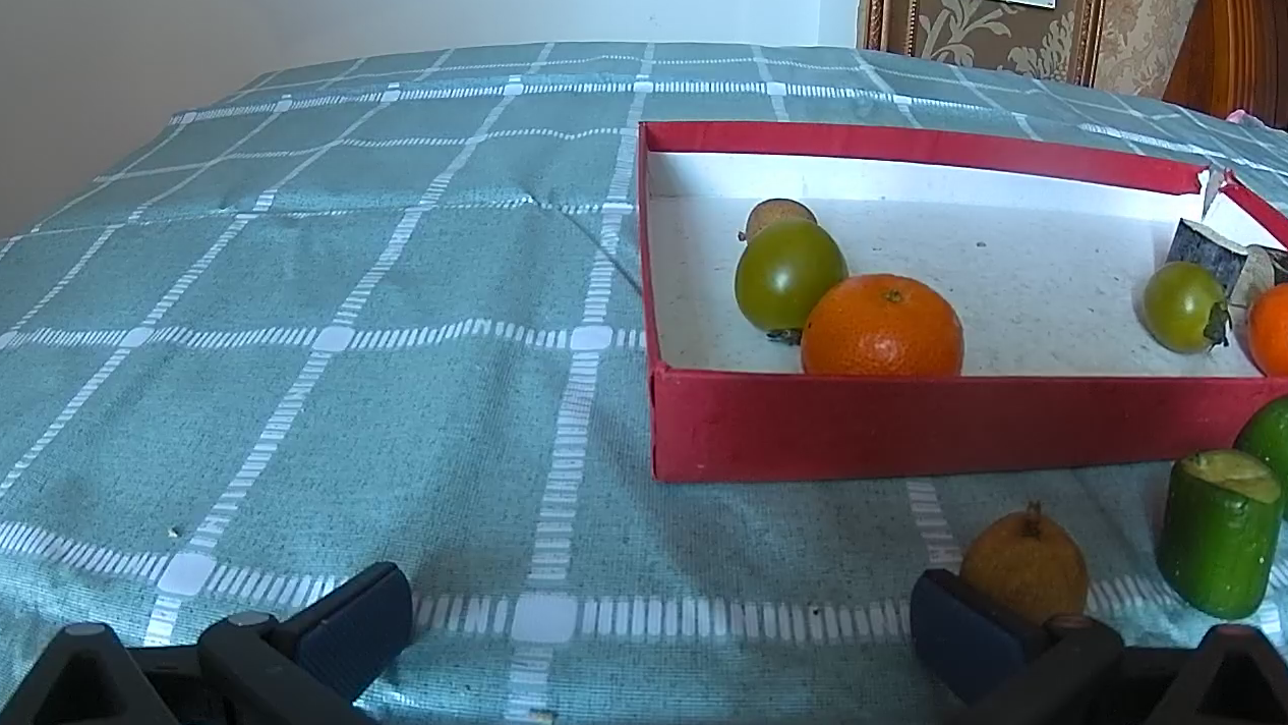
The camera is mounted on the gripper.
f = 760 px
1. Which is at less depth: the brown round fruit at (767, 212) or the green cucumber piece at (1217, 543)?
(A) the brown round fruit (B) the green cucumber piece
(B)
